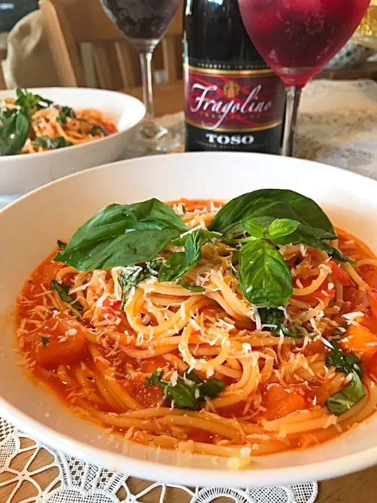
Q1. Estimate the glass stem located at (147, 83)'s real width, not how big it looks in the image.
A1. 0.3 in.

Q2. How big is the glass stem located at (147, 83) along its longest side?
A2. 2.7 in.

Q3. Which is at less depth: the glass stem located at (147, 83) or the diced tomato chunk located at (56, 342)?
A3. The diced tomato chunk.

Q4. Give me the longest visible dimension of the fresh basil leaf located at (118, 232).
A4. 3.1 in.

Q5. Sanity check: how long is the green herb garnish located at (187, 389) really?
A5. 1.6 in.

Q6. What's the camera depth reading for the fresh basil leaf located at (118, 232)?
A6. 17.0 in.

